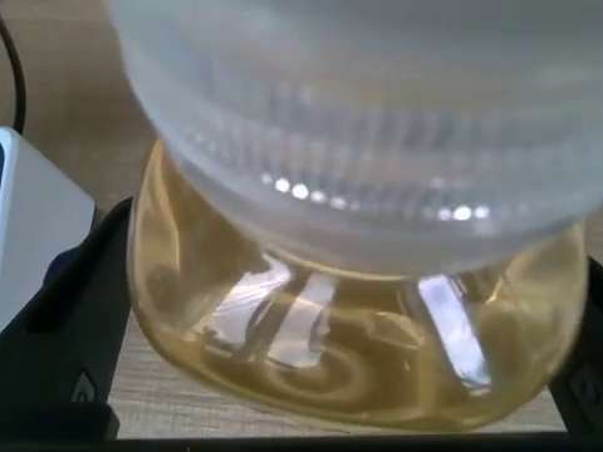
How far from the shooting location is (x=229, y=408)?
160mm

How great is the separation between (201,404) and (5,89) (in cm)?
21.4

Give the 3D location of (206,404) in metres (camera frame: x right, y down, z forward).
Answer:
(-0.038, 0.071, 0.159)

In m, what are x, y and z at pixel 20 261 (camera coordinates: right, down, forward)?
(-0.093, 0.012, 0.127)

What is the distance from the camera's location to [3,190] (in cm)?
12.5

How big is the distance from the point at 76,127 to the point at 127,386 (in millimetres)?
141

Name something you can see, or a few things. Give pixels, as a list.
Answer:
- bottle [356, 328]

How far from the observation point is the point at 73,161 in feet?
0.67

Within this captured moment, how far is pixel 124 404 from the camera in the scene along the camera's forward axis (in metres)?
0.16

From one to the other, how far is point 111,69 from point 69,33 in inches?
1.85

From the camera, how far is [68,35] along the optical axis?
24.5cm

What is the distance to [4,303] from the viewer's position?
119 mm

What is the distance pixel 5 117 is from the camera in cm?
21.6

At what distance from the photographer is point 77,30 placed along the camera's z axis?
0.25 m
